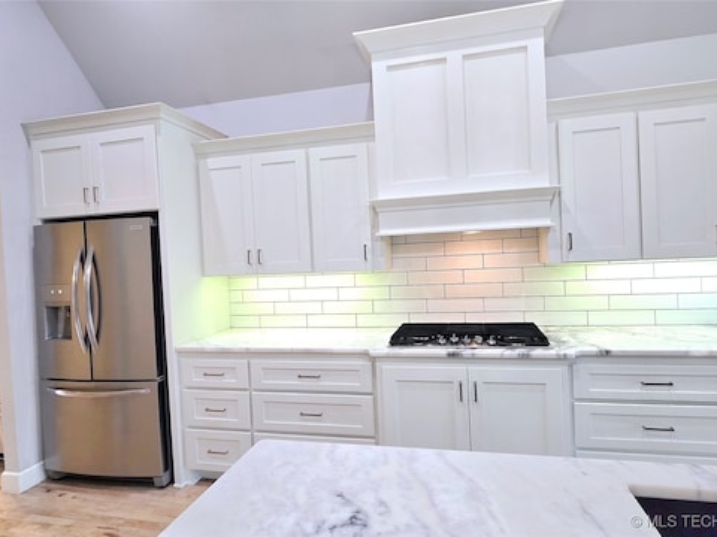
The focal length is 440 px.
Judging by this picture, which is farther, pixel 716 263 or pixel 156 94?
pixel 156 94

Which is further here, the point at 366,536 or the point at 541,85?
the point at 541,85

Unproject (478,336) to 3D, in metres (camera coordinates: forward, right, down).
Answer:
(2.46, 0.69, 0.39)

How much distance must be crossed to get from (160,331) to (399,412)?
1.55 m

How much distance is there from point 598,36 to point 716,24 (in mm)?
646

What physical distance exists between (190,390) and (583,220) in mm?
2565

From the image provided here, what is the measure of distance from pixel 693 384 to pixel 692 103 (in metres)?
1.47

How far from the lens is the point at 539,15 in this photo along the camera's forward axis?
2.26 metres

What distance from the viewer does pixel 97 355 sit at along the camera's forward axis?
9.12 feet

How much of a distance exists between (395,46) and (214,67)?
1407 mm

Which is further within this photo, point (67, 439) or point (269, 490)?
point (67, 439)

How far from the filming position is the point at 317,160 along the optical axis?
2795mm

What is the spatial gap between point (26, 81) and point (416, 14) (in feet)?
8.38

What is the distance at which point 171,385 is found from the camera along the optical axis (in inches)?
109

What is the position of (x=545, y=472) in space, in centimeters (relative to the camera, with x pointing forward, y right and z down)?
(88, 39, 42)

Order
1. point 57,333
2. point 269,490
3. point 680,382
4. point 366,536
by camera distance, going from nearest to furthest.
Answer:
1. point 366,536
2. point 269,490
3. point 680,382
4. point 57,333

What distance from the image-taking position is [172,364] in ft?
9.07

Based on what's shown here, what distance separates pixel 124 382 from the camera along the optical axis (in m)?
2.76

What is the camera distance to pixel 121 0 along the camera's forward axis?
114 inches

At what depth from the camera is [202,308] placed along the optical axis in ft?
9.97

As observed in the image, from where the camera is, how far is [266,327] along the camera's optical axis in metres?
3.29

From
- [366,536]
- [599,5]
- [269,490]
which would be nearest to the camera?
[366,536]

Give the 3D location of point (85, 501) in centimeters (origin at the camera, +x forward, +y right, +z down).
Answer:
(267, -160, 138)
